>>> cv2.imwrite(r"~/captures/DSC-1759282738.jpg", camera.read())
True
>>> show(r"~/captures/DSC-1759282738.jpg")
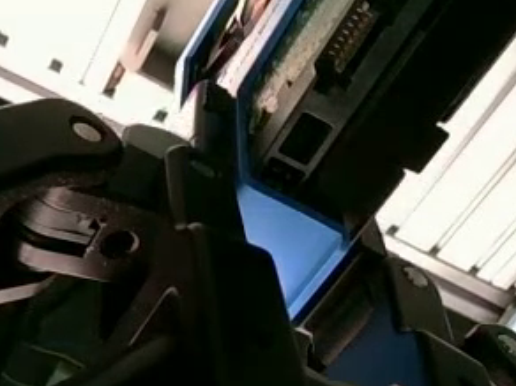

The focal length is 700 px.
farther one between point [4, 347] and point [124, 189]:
Point [4, 347]
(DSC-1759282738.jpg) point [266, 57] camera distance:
0.157 meters
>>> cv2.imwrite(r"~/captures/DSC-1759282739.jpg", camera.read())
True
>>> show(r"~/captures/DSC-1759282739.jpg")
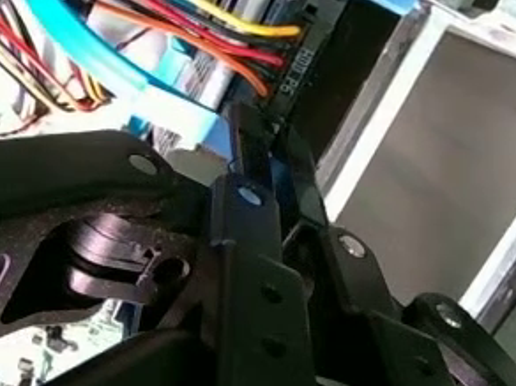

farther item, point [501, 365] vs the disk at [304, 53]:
The disk at [304, 53]
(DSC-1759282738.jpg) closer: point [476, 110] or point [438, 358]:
Point [438, 358]
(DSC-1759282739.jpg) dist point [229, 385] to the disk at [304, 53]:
0.093 meters
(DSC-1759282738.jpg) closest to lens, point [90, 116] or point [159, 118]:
Point [90, 116]
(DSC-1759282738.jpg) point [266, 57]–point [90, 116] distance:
0.056 meters
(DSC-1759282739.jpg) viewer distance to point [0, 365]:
0.334 meters
